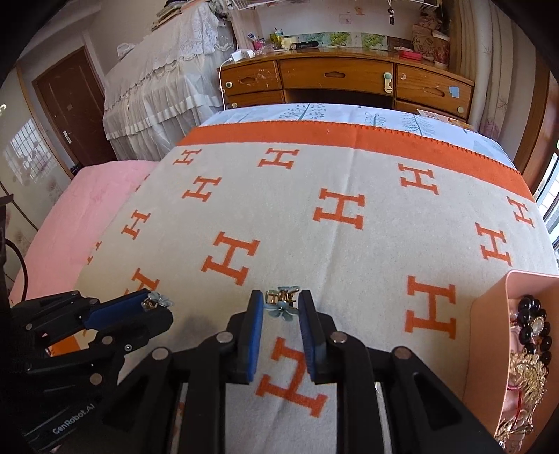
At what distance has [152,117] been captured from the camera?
3.521ft

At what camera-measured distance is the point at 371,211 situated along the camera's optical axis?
186 mm

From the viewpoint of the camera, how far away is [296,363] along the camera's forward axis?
0.412 ft

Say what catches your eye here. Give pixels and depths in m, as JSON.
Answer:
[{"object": "gold-and-blue flower hair clip", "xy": [281, 302], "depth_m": 0.124}]

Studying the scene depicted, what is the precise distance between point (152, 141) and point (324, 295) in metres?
1.657

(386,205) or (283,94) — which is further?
(283,94)

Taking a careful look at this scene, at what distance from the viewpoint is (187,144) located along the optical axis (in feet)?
1.187

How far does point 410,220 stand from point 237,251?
0.534ft

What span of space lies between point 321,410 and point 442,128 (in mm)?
443

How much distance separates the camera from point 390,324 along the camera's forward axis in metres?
0.127

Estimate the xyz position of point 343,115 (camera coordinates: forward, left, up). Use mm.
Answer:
(319, -112, 221)

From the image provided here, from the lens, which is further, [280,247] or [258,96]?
[258,96]

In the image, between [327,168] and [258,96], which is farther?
[258,96]

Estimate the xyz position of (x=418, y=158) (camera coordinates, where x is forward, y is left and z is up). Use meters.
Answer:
(0.220, -0.179, 0.107)

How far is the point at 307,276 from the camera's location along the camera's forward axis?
0.162 m

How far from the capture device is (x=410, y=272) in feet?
0.476

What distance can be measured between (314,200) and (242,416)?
0.196 m

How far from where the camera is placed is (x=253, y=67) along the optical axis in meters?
0.749
